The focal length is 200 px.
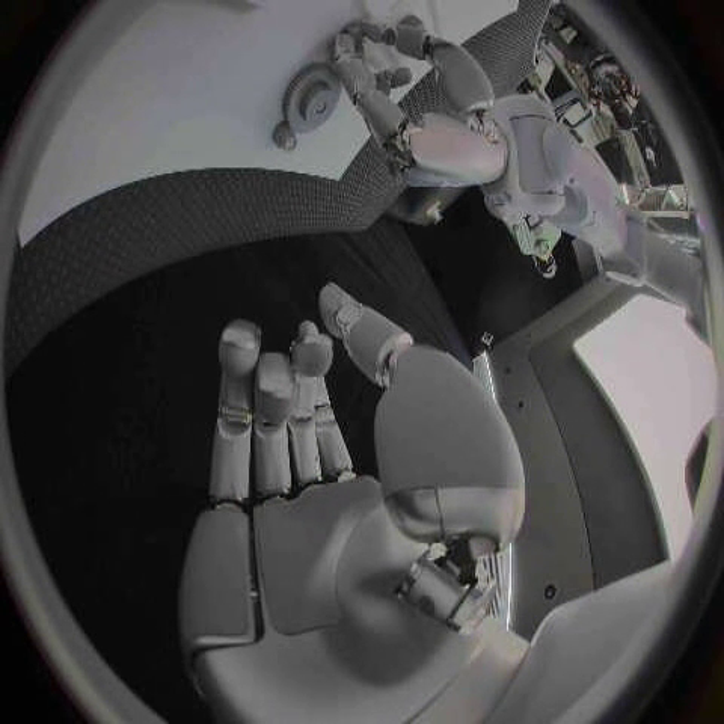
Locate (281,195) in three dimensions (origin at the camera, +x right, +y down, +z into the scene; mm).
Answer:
(-103, -180, 228)

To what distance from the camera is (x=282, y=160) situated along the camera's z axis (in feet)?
0.58

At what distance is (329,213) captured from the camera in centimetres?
37.6

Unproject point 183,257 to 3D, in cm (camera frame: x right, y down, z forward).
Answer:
(-19.9, -9.5, 16.9)

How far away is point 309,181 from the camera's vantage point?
0.25m

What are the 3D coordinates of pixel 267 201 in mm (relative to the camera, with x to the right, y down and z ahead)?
(-117, -167, 218)

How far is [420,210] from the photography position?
3.851 feet

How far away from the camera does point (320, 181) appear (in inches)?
10.38

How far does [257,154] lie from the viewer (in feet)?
0.47

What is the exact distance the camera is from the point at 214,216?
16.8 cm

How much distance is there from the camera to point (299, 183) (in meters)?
0.23

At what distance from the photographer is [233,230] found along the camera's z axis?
0.681 ft
